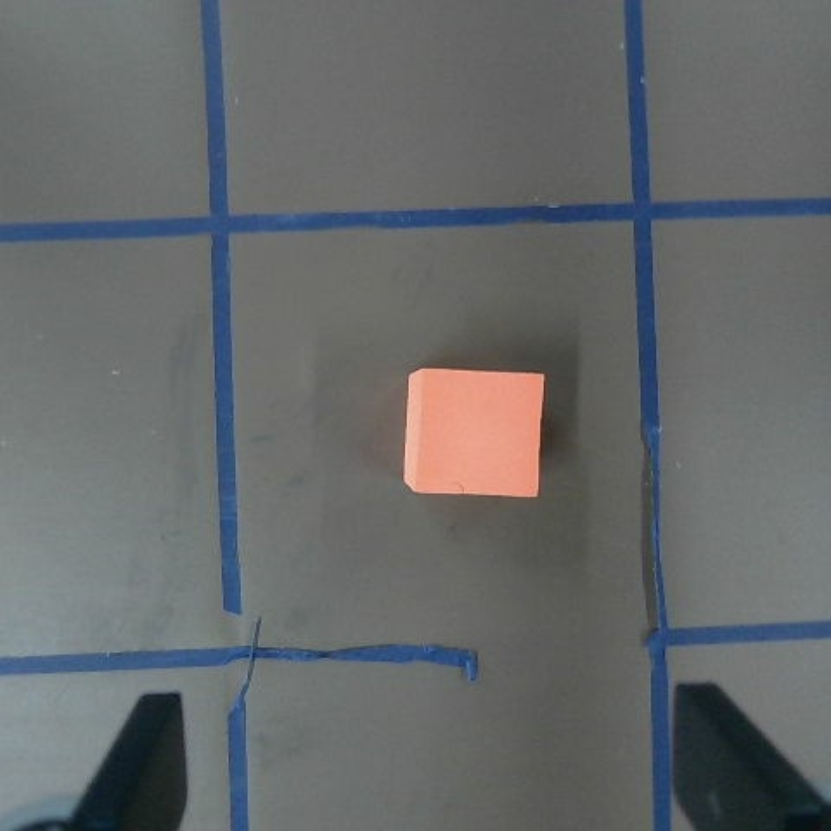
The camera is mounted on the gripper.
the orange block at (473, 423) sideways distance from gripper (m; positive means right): 0.039
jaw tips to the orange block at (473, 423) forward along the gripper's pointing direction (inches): 9.1
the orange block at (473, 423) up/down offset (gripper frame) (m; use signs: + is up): 0.032
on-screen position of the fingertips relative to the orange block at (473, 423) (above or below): below
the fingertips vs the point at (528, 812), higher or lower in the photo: higher
